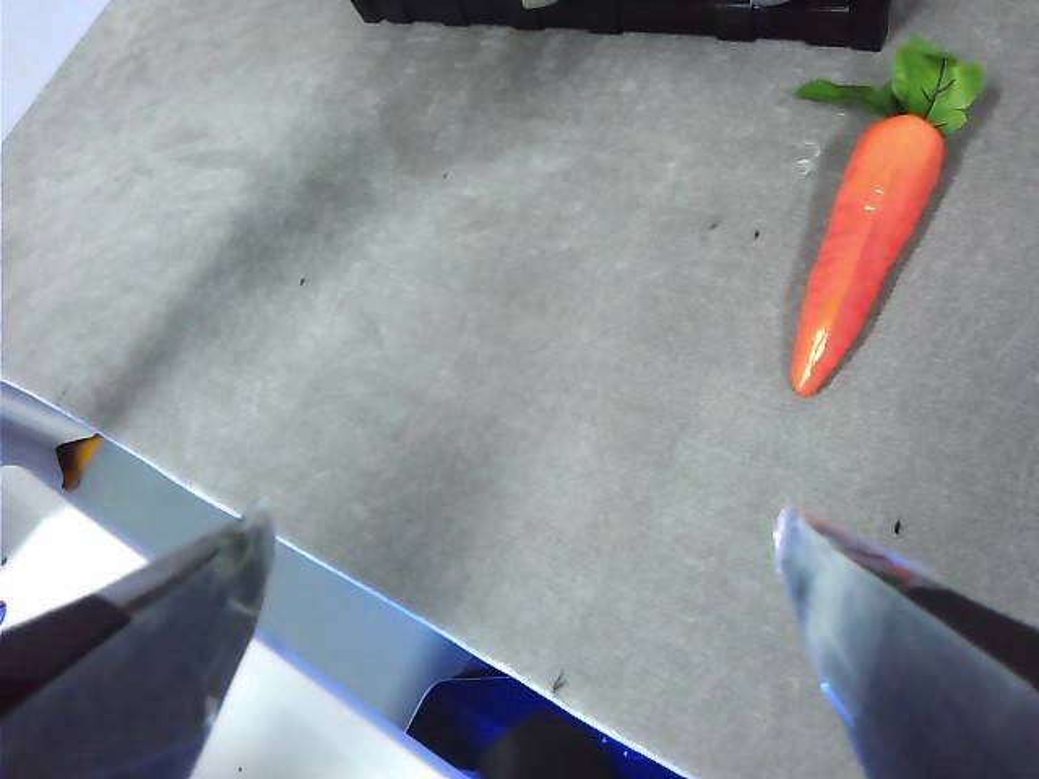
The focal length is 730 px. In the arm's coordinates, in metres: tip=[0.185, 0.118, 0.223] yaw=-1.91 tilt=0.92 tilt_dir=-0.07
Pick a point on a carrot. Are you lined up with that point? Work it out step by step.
Carrot: at (893, 169)
Where the gripper would land if it went straight down: (694, 680)
Gap right in the image ≈ 0.118 m
Gap up in the image ≈ 0.208 m
Image right, in the arm's axes = (cos(yaw), sin(yaw)) = (cos(-1.91), sin(-1.91)) = (-0.333, -0.943)
Image up, in the arm's axes = (-sin(yaw), cos(yaw)) = (0.943, -0.333)
Move = gap right · image right + gap up · image up = 0.118 · (-0.333, -0.943) + 0.208 · (0.943, -0.333) = (0.157, -0.181) m
Target = tip + move = (0.185, 0.118) + (0.157, -0.181) = (0.342, -0.063) m
Length of the move = √(0.157² + (-0.181)²) = 0.240 m
Lined up (within 0.02 m)? 0.240 ≥ 0.02, so no
